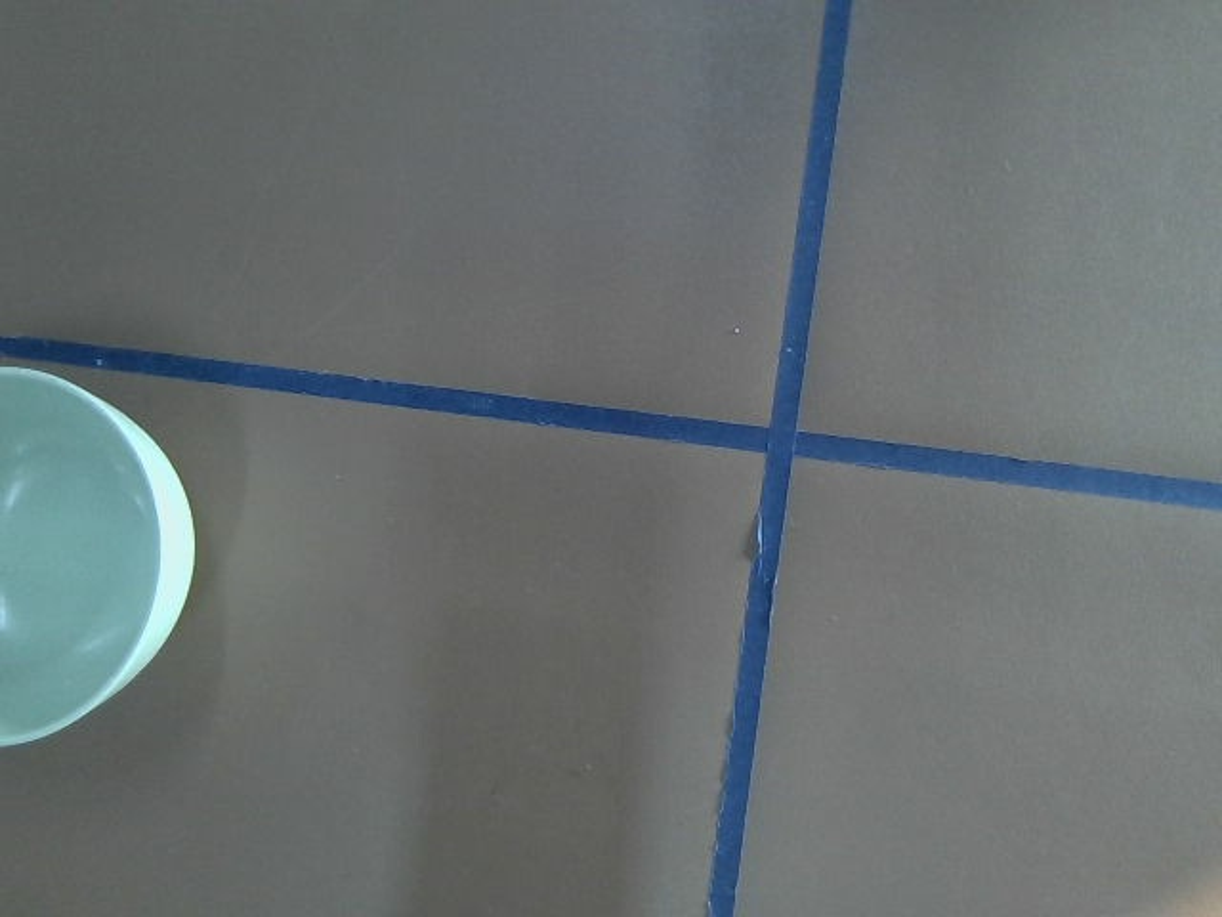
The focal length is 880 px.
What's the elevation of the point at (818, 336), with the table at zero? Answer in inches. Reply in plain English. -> Its height is 0.0 in.
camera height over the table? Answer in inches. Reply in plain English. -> It's 13.7 in up.
